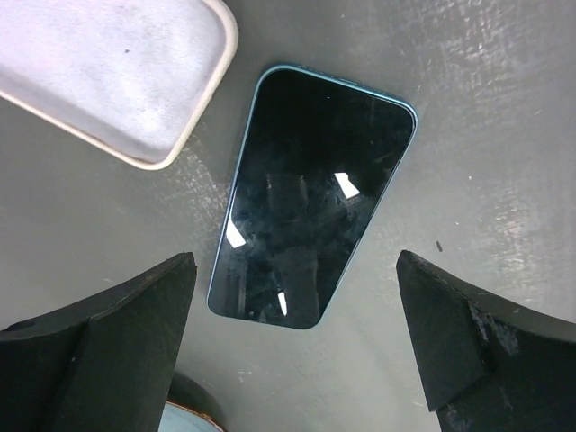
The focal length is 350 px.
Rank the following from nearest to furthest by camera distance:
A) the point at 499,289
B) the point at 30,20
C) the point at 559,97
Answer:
the point at 30,20 < the point at 559,97 < the point at 499,289

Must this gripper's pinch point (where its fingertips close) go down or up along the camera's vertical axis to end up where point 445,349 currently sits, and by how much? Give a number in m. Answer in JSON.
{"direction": "down", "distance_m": 0.019}

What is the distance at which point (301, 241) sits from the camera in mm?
182

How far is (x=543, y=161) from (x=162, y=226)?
0.193m

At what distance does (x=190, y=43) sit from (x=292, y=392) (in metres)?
0.259

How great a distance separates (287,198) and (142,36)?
88 millimetres

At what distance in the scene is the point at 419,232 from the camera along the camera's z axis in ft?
0.628

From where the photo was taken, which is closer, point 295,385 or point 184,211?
point 184,211

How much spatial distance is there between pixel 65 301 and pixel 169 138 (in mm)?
140

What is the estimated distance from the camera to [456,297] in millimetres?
95

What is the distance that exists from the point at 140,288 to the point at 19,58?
0.106 metres

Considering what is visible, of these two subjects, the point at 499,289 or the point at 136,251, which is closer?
the point at 136,251

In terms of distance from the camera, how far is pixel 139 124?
149 millimetres

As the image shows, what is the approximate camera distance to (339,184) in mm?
165

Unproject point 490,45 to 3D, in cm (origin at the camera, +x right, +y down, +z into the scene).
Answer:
(7.9, -6.8, 13.8)

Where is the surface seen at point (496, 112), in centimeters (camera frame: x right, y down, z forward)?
(9.0, -4.6, 15.4)

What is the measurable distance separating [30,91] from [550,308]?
310 mm

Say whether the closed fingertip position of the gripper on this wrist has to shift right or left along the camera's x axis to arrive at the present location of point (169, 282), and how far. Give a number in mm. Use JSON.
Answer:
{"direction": "left", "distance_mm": 43}

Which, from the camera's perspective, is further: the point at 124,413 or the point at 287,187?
the point at 287,187

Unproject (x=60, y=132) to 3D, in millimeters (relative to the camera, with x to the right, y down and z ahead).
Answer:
(-103, -37, 155)

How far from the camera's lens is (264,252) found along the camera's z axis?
185 mm

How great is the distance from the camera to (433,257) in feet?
0.663

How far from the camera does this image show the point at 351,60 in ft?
0.461

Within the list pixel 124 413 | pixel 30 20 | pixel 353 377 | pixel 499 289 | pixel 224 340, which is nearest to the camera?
pixel 124 413

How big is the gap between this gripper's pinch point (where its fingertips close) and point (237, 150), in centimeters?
5.7

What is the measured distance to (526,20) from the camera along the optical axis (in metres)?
0.133

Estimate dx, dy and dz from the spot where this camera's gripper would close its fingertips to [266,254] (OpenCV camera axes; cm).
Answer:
(-1.5, 0.1, 3.7)
